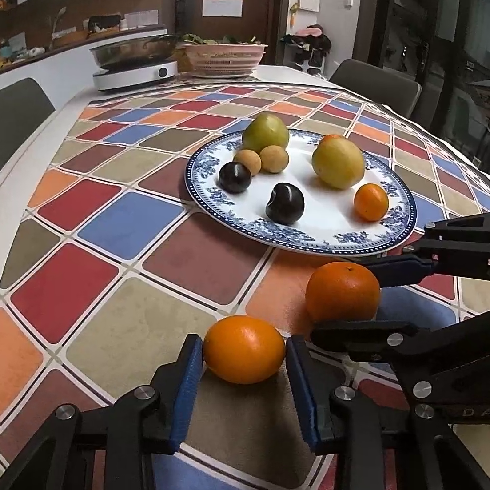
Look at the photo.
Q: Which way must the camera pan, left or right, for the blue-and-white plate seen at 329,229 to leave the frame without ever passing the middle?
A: left
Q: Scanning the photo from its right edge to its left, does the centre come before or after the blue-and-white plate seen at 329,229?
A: after
